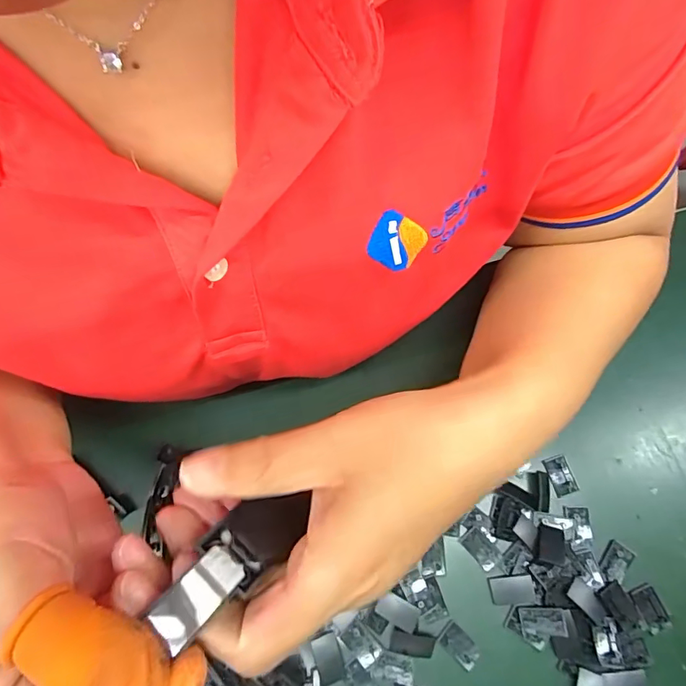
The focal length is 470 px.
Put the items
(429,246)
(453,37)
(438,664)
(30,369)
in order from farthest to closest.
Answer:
(438,664), (30,369), (429,246), (453,37)

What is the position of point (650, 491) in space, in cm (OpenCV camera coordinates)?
(20.8, 10.1, 31.3)

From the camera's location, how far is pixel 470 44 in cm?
15.1

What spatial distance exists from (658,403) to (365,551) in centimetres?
28.5

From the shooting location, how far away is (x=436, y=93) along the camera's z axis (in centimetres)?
16.3

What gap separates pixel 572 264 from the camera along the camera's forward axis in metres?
0.24

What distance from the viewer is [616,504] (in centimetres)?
31.0

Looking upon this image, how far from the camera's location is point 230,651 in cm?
15.1

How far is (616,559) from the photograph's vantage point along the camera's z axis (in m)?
0.30

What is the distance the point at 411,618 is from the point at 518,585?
6.9cm

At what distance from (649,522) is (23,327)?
1.231 feet

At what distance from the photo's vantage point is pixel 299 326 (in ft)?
0.73

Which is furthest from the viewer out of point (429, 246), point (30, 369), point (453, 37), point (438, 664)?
point (438, 664)

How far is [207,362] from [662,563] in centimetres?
30.8

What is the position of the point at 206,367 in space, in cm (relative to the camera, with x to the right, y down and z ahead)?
(-6.8, 1.2, 23.6)

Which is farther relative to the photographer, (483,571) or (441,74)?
(483,571)

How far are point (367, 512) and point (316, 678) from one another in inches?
7.44

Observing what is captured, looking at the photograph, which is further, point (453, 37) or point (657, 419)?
point (657, 419)

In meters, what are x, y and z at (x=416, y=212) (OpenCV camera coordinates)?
(0.031, -0.056, 0.197)

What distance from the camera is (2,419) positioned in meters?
0.21

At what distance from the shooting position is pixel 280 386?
0.35 metres

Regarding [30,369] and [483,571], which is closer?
[30,369]

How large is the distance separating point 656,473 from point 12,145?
0.39 m
